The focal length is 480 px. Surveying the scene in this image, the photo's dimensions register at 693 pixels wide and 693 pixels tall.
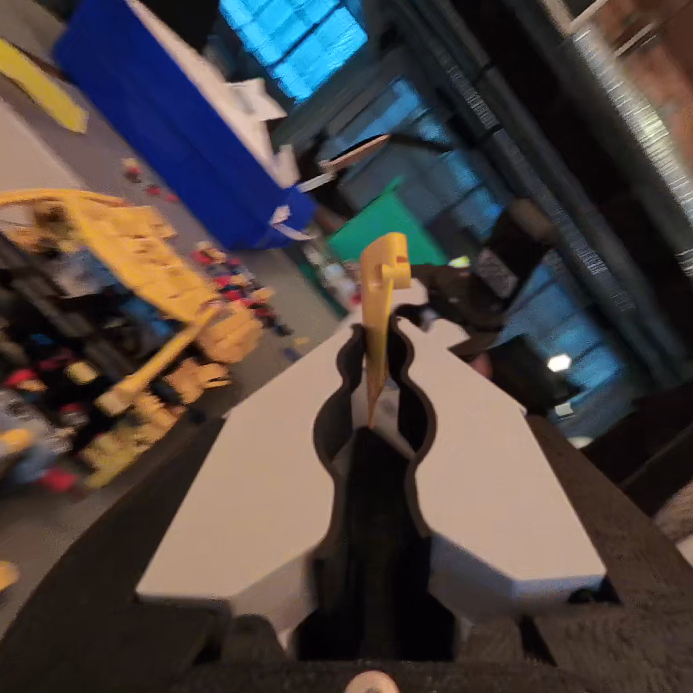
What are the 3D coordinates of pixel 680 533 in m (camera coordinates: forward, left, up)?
(0.256, -0.196, -0.109)

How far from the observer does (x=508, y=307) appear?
0.399 meters

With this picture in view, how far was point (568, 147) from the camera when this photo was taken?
4687 millimetres

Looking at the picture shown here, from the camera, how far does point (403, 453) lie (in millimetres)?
419

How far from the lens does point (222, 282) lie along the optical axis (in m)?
0.481

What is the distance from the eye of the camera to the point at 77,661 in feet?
0.188

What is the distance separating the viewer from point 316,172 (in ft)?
10.830

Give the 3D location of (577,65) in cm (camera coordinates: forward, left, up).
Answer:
(324.8, -160.7, 190.8)

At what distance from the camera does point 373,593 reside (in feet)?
0.878

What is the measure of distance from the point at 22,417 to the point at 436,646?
0.240 m

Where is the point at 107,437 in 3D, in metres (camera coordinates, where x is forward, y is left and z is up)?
(0.194, 0.092, -0.037)

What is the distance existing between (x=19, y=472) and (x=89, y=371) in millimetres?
42

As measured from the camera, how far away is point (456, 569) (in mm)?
66

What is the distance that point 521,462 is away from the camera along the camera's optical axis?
81 millimetres
